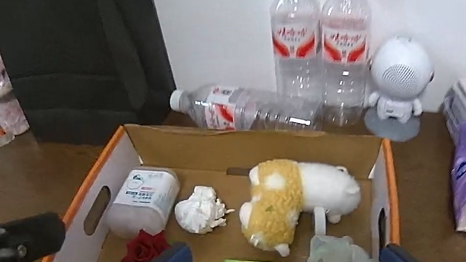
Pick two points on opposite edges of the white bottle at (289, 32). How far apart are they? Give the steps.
Physical span ≈ 5.9 cm
Edges: (272, 33), (319, 31)
Span in pixels = √((319 − 272)² + (33 − 31)²) = 47 px
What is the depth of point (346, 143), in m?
0.41
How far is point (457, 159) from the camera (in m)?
0.42
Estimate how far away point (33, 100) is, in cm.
48.8
